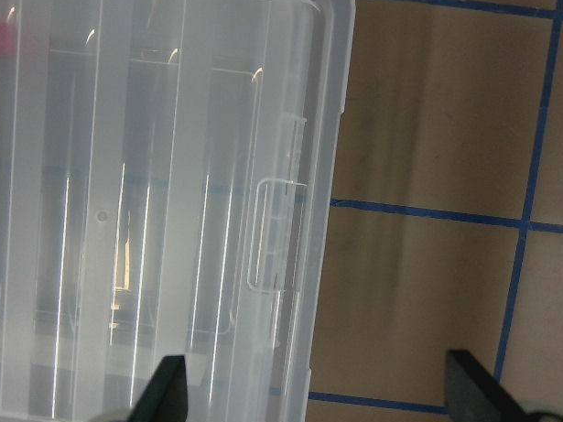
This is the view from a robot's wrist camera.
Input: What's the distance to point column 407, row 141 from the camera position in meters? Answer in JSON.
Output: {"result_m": 0.490}
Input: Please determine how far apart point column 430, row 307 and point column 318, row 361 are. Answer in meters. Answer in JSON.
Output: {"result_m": 0.150}
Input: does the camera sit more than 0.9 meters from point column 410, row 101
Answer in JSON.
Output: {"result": false}
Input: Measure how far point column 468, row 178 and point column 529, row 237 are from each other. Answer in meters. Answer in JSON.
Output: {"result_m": 0.103}
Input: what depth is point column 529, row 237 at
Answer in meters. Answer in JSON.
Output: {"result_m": 0.500}
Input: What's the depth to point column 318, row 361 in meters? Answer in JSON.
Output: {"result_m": 0.519}
